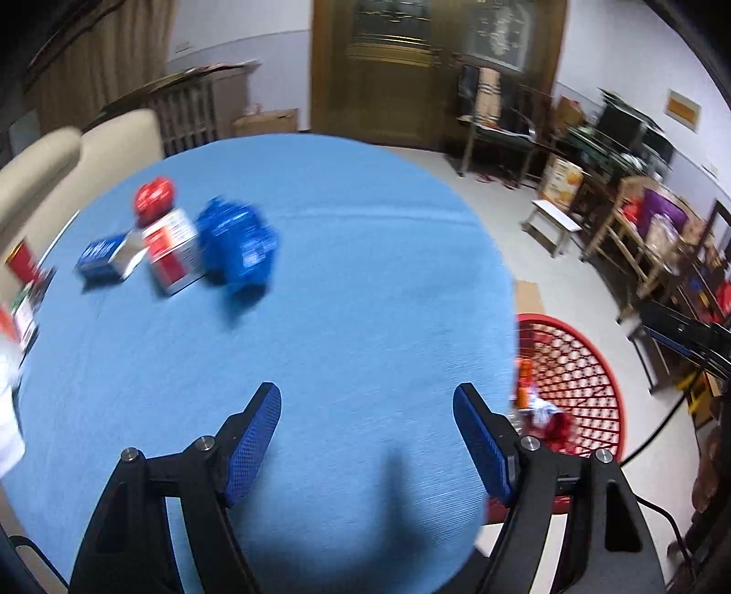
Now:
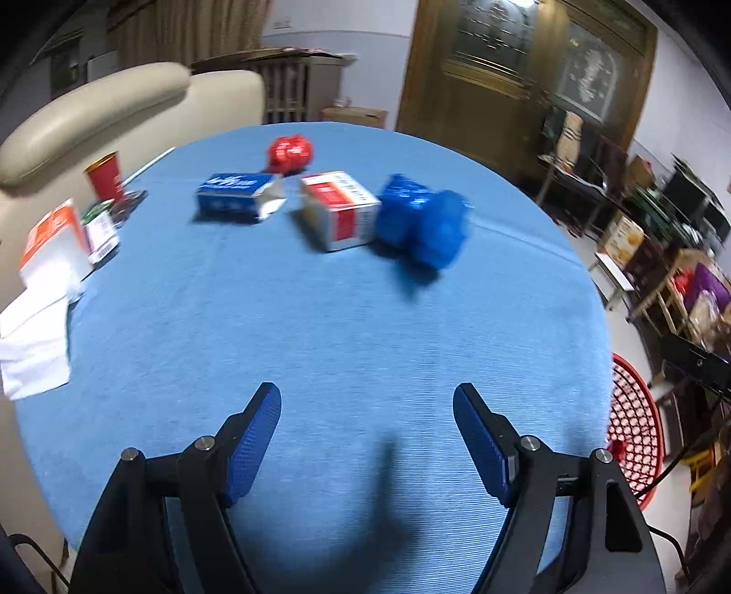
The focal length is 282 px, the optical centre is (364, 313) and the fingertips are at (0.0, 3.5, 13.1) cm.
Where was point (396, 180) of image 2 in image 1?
[213, 206]
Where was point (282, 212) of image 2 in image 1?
[143, 262]
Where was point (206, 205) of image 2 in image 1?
[87, 276]
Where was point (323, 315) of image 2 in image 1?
[160, 361]
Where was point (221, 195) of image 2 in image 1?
[91, 266]
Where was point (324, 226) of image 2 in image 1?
[159, 274]
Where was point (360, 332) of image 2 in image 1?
[184, 372]
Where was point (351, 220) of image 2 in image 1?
[176, 262]
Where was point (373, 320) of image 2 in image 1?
[195, 358]
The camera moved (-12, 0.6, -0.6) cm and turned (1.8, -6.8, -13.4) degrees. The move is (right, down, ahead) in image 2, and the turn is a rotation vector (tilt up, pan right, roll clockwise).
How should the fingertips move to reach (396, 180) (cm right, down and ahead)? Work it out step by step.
Same point in image 1: (213, 206)
Lens distortion: too large to triangulate
Depth ≈ 24.0 cm
Right of the camera ≈ 3.0 cm
Down from the camera ≈ -12.4 cm
Offset = (right, down, depth) - fingertips = (3.0, -12.4, 24.0) - (0.0, 3.5, 13.1) = (3.0, -15.9, 10.9) cm
Between the fingers? no
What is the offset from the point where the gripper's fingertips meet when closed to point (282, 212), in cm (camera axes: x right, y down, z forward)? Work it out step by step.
Same point in image 1: (143, 262)
Lens distortion: too large to triangulate
Depth ≈ 29.2 cm
Right of the camera ≈ -9.2 cm
Down from the camera ≈ -11.4 cm
Offset = (right, down, depth) - fingertips = (-9.2, -11.4, 29.2) - (0.0, 3.5, 13.1) = (-9.2, -14.9, 16.1) cm
Between the fingers? no
